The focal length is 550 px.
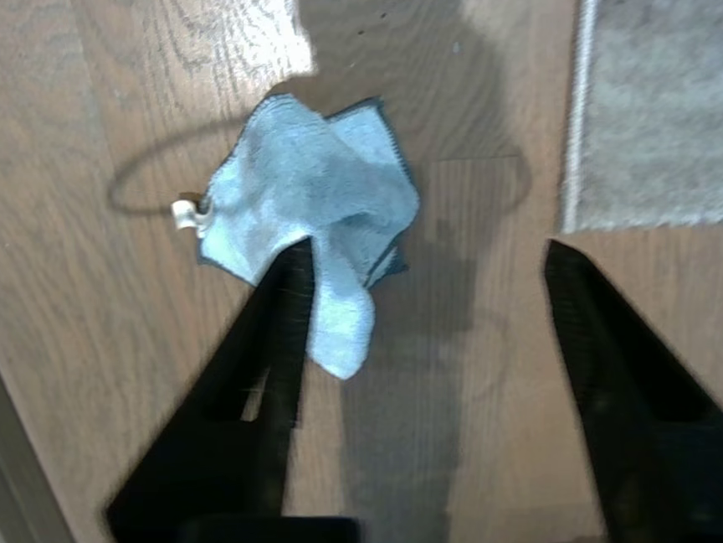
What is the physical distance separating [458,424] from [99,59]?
1.168 ft

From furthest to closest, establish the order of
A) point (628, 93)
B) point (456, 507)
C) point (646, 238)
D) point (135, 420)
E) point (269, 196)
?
1. point (456, 507)
2. point (135, 420)
3. point (646, 238)
4. point (628, 93)
5. point (269, 196)

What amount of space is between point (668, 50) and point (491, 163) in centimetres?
11.8

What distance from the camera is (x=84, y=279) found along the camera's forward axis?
0.369 m

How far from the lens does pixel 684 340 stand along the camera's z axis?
0.414m

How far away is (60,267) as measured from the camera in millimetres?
364

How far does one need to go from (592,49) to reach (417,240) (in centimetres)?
15.6

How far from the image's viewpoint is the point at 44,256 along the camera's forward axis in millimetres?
361

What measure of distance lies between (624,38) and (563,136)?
6.3cm

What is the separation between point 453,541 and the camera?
506mm

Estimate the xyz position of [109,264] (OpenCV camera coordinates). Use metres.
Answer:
(-0.165, -0.004, 0.366)

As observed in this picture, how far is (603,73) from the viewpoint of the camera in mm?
318

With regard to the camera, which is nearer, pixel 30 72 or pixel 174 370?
pixel 30 72

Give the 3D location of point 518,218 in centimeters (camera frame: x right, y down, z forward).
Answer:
(10.6, -3.5, 36.4)

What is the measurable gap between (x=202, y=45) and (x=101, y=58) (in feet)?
0.185

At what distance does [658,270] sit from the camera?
1.269 ft

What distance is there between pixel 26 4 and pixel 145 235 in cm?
13.8

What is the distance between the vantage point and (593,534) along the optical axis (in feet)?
1.676

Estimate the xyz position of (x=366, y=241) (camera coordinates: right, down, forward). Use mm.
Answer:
(3, -17, 330)

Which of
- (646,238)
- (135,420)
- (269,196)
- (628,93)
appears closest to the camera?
(269,196)

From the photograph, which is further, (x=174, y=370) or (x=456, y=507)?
(x=456, y=507)

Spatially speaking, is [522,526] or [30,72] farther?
[522,526]

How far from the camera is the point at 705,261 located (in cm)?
38.5
